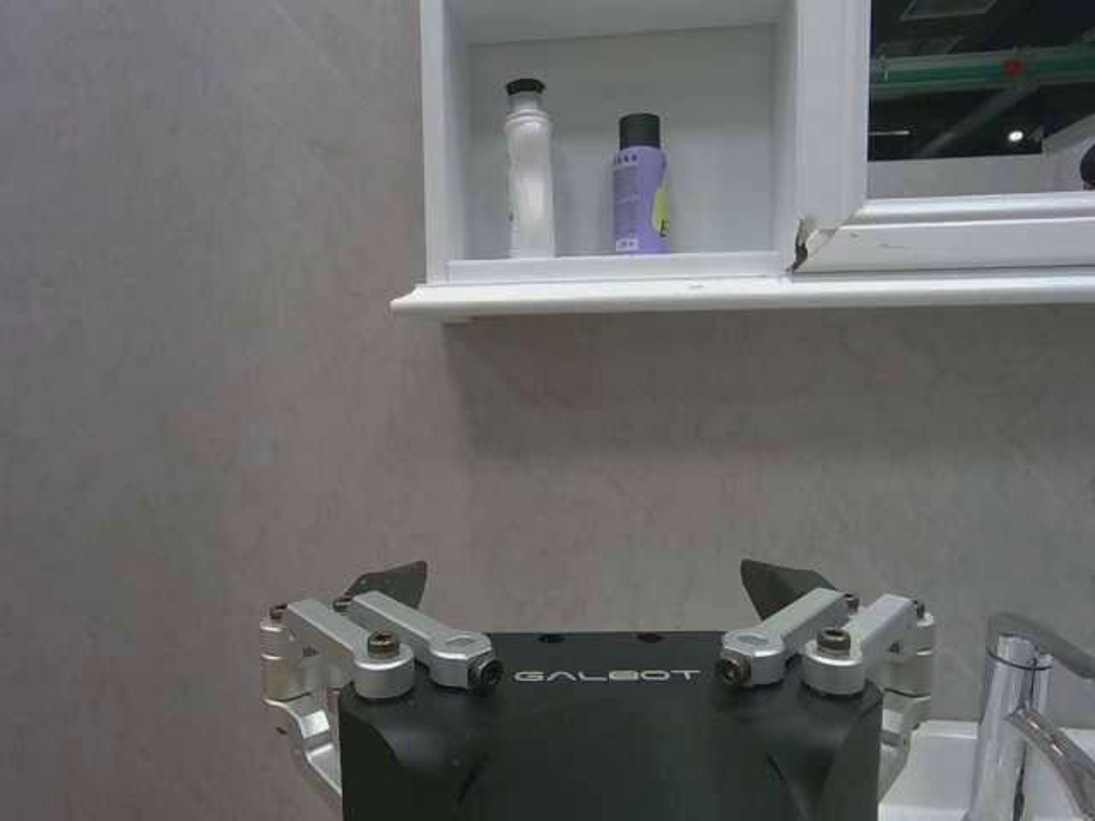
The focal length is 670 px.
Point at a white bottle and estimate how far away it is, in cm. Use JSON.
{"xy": [526, 124], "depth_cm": 53.9}
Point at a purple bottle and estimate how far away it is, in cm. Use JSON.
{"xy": [640, 161], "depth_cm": 54.6}
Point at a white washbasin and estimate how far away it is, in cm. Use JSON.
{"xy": [929, 791], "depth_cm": 58.1}
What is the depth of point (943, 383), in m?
0.580
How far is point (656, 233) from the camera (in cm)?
55.2
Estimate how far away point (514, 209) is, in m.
0.552
